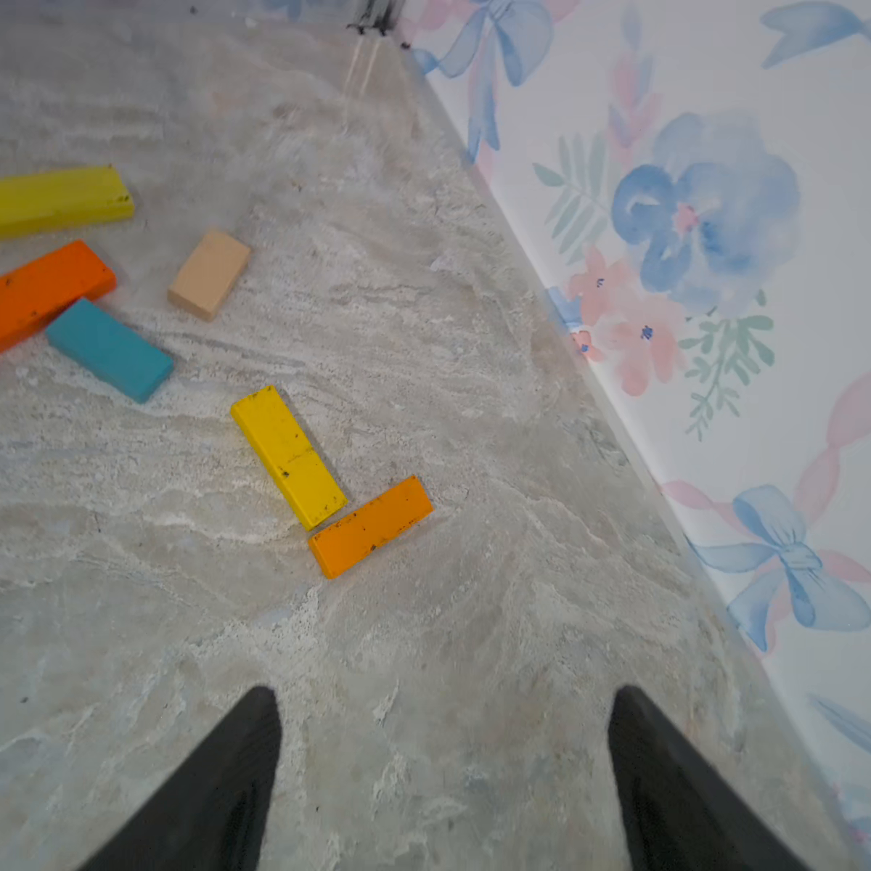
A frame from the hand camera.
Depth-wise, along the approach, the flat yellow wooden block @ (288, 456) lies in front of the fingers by 21 cm.
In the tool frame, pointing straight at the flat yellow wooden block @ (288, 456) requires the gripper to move down.
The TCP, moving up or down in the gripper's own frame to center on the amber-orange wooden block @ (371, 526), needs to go 11 cm down.
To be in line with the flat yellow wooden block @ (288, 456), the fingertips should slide 11 cm to the left.
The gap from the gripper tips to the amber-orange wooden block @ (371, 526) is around 24 cm.
